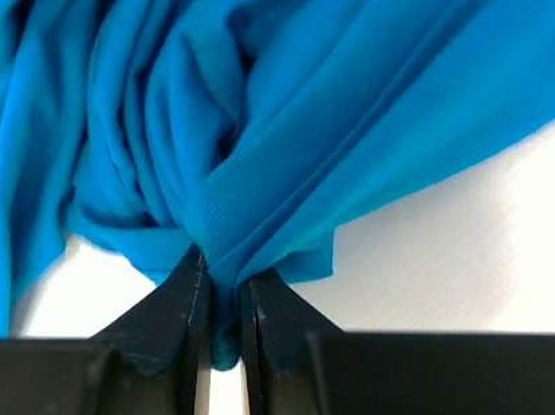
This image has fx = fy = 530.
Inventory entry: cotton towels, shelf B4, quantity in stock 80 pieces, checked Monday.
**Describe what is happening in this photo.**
Two black gripper fingers are pinching a piece of bright blue fabric. The rest of the fabric is bunched and folded beyond them, over a plain white surface.

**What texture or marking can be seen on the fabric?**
The fabric has a fine ribbed texture in places, with lines of stitching running along it.

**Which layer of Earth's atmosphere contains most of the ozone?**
The stratosphere

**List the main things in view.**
Blue fabric, black gripper fingers, white surface

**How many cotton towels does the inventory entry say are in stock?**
80 pieces

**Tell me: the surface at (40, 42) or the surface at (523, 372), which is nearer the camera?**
The surface at (523, 372).

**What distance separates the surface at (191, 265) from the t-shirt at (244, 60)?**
57 mm.

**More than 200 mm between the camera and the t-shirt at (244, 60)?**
No.

